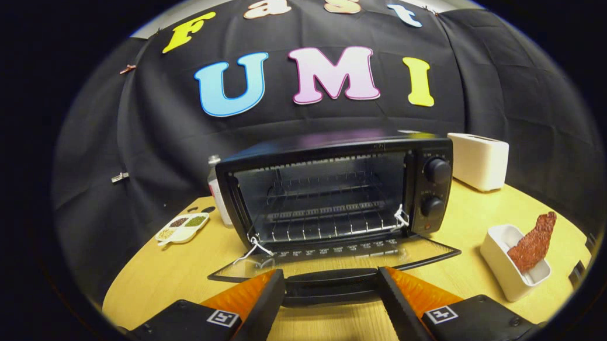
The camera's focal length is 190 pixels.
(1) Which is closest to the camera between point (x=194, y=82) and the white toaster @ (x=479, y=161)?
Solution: Looks like the white toaster @ (x=479, y=161).
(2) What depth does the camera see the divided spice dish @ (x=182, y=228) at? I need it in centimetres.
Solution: The camera is 42.5cm from the divided spice dish @ (x=182, y=228).
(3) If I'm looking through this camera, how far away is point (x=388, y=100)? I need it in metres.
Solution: 0.722m, roughly.
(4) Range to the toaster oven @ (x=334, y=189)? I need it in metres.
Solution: That's 0.427m.
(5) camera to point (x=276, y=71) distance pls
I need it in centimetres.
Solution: Point (x=276, y=71) sits about 68.0cm away.
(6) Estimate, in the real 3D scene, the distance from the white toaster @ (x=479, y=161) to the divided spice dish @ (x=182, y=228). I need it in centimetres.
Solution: Around 84.4cm, point to point.
